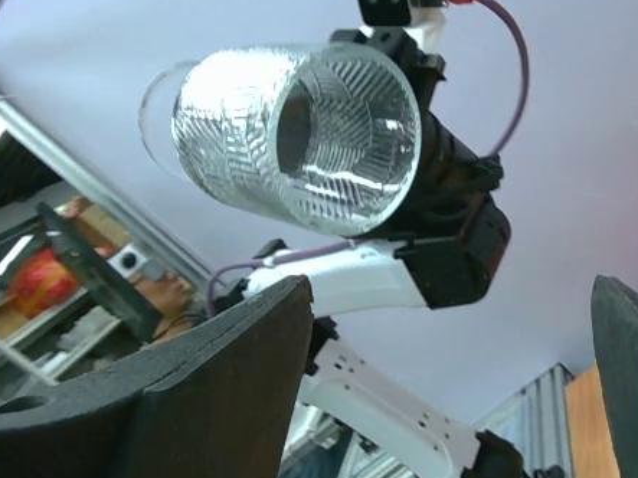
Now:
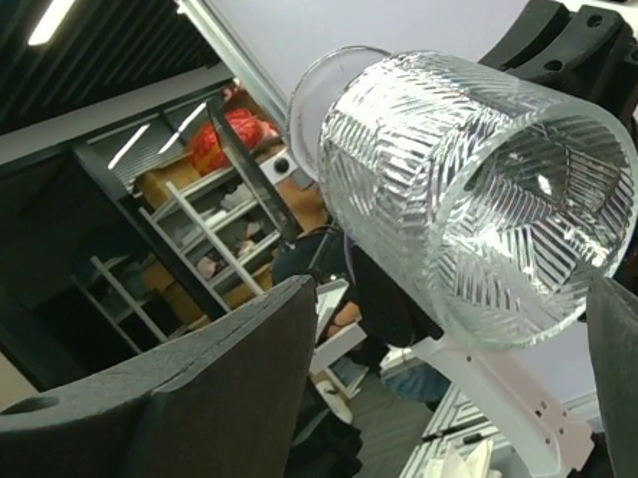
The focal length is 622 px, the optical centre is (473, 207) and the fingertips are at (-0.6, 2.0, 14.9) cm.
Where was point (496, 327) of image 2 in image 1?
[341, 221]
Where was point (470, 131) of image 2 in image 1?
[287, 72]
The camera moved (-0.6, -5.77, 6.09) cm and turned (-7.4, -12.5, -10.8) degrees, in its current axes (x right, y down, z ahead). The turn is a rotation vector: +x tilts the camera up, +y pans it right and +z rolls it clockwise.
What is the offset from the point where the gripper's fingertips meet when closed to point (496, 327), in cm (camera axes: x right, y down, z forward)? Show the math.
In image 1: (341, 221)
Lens distortion: small
Corrected for the turn = (341, 221) rotated by (7.4, 12.5, 10.8) degrees = (485, 129)
Disparity in y = 129 − 327 = -198 px
Pixels from centre = 129 − 207 = -78 px
Depth = (focal length × move down − pixels from centre × move ahead) ÷ disparity = (622 × (-5.77) − (-78) × 6.09) ÷ (-198) = (-3588.94 − (-475.02)) ÷ (-198) = -3113.92 ÷ (-198) = 15.7 cm
Right of the camera = (x − centre x) × depth ÷ focal length = (496 − 473) × 15.7 ÷ 622 = 0.6 cm
Down from the camera = (y − centre y) × depth ÷ focal length = (327 − 207) × 15.7 ÷ 622 = 3.0 cm
Offset = (right, down, depth) − fingertips = (0.6, 3.0, 15.7) − (-0.6, 2.0, 14.9) = (1.2, 1.0, 0.8) cm
Between the fingers? maybe
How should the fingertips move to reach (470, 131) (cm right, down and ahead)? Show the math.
In image 1: (287, 72)
Lens distortion: small
Corrected for the turn = (287, 72) rotated by (7.4, 12.5, 10.8) degrees = (459, -29)
Disparity in y = -29 − 131 = -160 px
Pixels from centre = -29 − 207 = -236 px
Depth = (focal length × move down − pixels from centre × move ahead) ÷ disparity = (622 × (-5.77) − (-236) × 6.09) ÷ (-160) = (-3588.94 − (-1437.24)) ÷ (-160) = -2151.7 ÷ (-160) = 13.4 cm
Right of the camera = (x − centre x) × depth ÷ focal length = (470 − 473) × 13.4 ÷ 622 = -0.1 cm
Down from the camera = (y − centre y) × depth ÷ focal length = (131 − 207) × 13.4 ÷ 622 = -1.6 cm
Offset = (right, down, depth) − fingertips = (-0.1, -1.6, 13.4) − (-0.6, 2.0, 14.9) = (0.5, -3.6, -1.5) cm
Between the fingers? no
